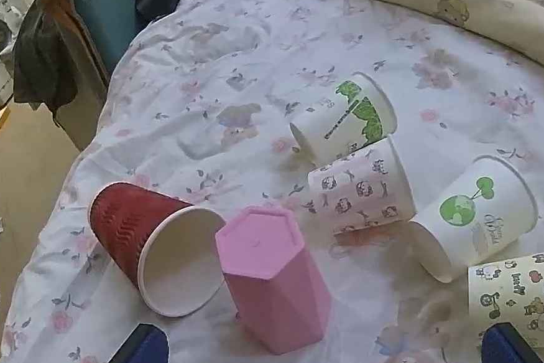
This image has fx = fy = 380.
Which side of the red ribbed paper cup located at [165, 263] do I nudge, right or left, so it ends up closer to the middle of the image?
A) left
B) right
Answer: A) left
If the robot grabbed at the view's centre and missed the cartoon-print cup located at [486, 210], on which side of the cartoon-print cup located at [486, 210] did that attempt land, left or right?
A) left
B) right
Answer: A) left
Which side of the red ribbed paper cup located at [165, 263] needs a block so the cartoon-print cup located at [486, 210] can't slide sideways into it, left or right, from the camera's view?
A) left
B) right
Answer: B) right
